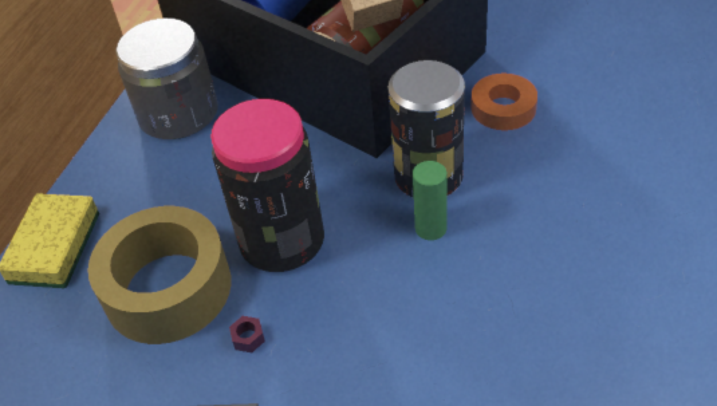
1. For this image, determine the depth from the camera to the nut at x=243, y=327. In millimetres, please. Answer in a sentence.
In camera coordinates, the nut at x=243, y=327 has a depth of 705 mm.
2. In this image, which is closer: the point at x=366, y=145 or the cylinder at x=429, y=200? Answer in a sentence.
In this photo, of the point at x=366, y=145 and the cylinder at x=429, y=200, the one closer to the camera is the cylinder at x=429, y=200.
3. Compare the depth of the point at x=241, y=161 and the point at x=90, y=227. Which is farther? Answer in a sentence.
Out of the point at x=241, y=161 and the point at x=90, y=227, the one further from the camera is the point at x=90, y=227.
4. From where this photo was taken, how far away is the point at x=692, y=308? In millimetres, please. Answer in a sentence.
The point at x=692, y=308 has a depth from the camera of 691 mm.
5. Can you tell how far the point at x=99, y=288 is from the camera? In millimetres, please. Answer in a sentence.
In camera coordinates, the point at x=99, y=288 has a depth of 692 mm.
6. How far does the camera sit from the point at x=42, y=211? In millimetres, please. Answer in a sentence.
Measured from the camera, the point at x=42, y=211 is 786 mm away.
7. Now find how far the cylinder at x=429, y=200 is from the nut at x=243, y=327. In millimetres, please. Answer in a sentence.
The nut at x=243, y=327 and the cylinder at x=429, y=200 sit about 191 mm from each other.
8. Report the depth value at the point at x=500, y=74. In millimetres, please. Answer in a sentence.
The camera depth at the point at x=500, y=74 is 873 mm.
